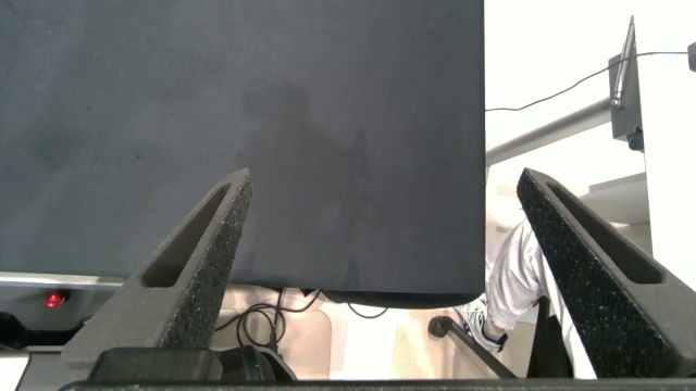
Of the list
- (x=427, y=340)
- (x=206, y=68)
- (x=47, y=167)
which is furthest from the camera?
(x=427, y=340)

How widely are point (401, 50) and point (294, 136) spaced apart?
0.171 meters

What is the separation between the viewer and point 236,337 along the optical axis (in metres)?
1.025

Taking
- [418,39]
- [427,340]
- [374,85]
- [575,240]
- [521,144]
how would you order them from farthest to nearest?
[427,340]
[521,144]
[418,39]
[374,85]
[575,240]

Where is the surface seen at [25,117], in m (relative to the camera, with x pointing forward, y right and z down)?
(0.298, -0.278, -0.067)

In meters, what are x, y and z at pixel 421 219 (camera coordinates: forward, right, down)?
(0.389, 0.075, 0.026)

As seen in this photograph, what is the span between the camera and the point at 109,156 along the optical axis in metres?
0.311

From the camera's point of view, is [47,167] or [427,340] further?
[427,340]

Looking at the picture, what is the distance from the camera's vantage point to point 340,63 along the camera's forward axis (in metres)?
0.391

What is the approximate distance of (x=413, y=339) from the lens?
1.180 meters

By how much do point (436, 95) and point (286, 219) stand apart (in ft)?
0.758

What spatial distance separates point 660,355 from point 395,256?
12.19 inches

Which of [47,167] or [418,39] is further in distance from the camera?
[418,39]

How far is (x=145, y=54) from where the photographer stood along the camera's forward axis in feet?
1.094

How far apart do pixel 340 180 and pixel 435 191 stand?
110 millimetres

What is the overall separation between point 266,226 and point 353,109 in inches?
6.18

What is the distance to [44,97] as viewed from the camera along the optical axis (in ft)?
0.998

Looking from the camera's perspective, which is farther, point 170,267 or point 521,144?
point 521,144

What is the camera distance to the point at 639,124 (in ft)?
1.931

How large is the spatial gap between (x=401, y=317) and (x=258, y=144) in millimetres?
980

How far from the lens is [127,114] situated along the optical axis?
32.1 cm

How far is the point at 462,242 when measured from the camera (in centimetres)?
39.8

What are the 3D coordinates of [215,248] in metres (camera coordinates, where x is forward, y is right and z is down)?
(0.094, -0.036, 0.014)
